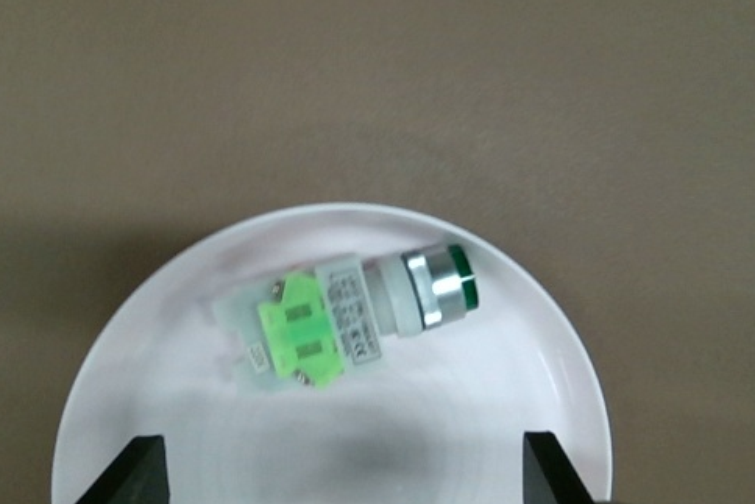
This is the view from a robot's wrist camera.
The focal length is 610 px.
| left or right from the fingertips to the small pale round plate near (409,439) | Right |
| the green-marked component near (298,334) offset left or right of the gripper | 1.5cm to the left |
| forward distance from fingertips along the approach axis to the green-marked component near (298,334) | 2.3cm |
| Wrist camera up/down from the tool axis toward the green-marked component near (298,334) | Up |
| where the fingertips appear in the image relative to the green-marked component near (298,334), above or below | Below |
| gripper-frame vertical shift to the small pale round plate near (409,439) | 2.4cm down |
